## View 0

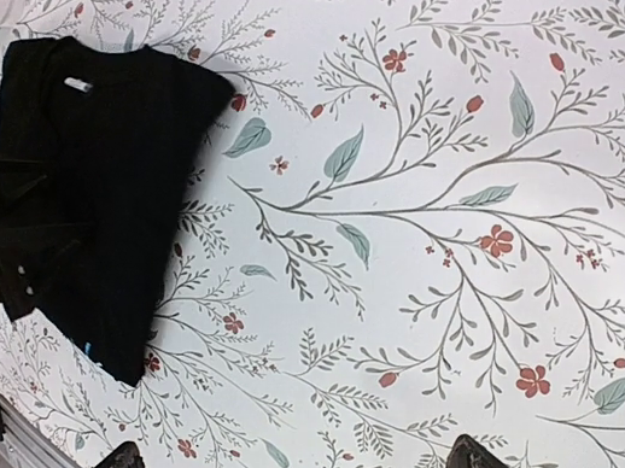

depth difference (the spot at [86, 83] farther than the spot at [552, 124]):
11 centimetres
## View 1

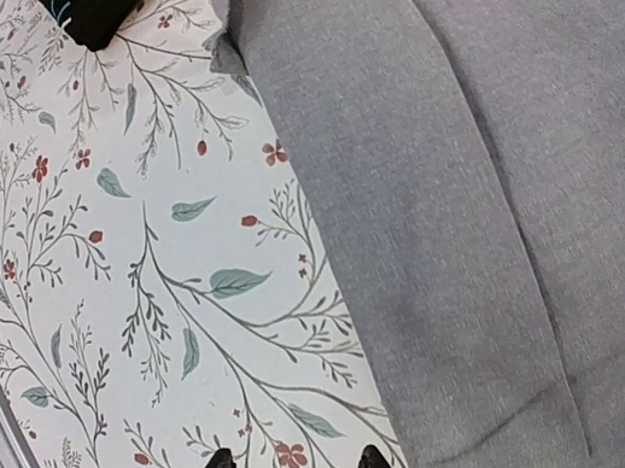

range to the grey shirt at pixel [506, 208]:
16 centimetres
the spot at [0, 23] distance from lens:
30 centimetres
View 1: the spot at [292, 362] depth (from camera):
18 centimetres
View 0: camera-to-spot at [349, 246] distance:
22 centimetres
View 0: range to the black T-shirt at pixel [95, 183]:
28 centimetres
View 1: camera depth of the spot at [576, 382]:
14 centimetres
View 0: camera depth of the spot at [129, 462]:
8 centimetres
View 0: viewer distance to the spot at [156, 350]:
28 centimetres
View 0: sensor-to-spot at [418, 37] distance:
20 centimetres
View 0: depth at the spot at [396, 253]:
21 centimetres
